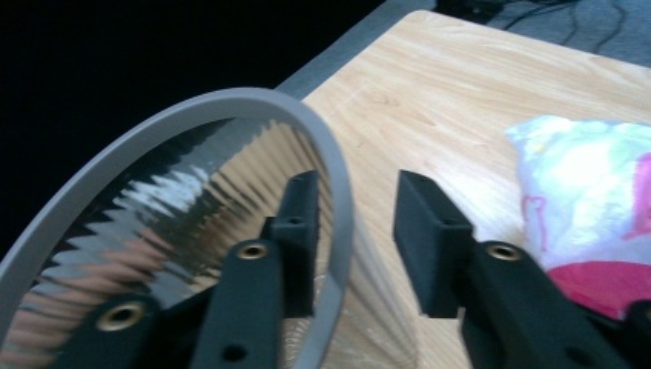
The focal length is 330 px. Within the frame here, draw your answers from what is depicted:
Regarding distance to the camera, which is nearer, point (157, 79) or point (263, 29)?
point (157, 79)

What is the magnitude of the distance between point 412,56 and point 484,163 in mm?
250

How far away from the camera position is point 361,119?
0.51 m

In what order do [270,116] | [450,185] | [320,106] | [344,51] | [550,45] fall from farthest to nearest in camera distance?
[344,51] → [320,106] → [550,45] → [450,185] → [270,116]

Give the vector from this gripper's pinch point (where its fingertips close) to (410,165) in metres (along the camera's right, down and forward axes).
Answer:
(0.102, -0.031, 0.320)

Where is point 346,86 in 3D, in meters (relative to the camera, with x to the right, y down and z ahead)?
(0.037, -0.166, 0.573)

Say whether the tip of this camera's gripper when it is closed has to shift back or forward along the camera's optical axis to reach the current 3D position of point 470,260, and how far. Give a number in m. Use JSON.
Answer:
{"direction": "back", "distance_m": 0.038}

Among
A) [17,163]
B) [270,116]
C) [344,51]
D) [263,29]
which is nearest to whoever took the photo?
[270,116]

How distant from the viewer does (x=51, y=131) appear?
104.8 cm

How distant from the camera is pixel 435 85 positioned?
19.50 inches

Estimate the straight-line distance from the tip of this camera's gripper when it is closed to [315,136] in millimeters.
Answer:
40

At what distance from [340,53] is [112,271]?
1.50m

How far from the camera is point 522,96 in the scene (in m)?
0.43

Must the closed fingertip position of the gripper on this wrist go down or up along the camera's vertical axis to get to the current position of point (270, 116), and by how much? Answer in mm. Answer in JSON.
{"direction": "up", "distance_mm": 44}

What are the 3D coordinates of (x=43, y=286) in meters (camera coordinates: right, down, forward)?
(-0.165, 0.060, 0.194)

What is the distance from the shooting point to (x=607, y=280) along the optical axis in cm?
18.2

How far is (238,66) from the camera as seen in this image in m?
1.32

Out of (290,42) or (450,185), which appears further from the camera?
(290,42)

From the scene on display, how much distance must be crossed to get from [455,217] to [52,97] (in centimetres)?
129.1

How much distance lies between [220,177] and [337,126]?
326 millimetres

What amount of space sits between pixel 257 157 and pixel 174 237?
8.3 cm

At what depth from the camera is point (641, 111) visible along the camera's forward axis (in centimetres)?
35.8

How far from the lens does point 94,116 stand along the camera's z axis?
3.601 ft

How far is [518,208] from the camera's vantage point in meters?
0.35

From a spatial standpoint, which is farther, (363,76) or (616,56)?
(616,56)

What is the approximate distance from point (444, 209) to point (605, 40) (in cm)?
151.9

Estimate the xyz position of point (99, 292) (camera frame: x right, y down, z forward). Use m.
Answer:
(-0.140, 0.068, 0.206)
